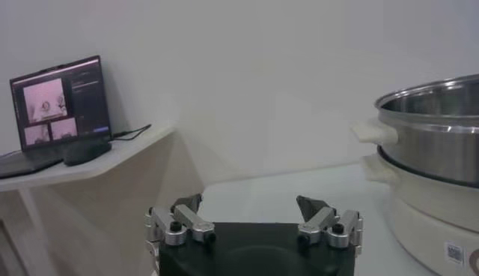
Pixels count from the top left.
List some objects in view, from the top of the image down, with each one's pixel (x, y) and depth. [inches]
black laptop: [55, 107]; 29.6 in
stainless steel steamer pot: [431, 130]; 10.4 in
black computer mouse: [76, 153]; 19.7 in
white electric cooker: [437, 222]; 11.6 in

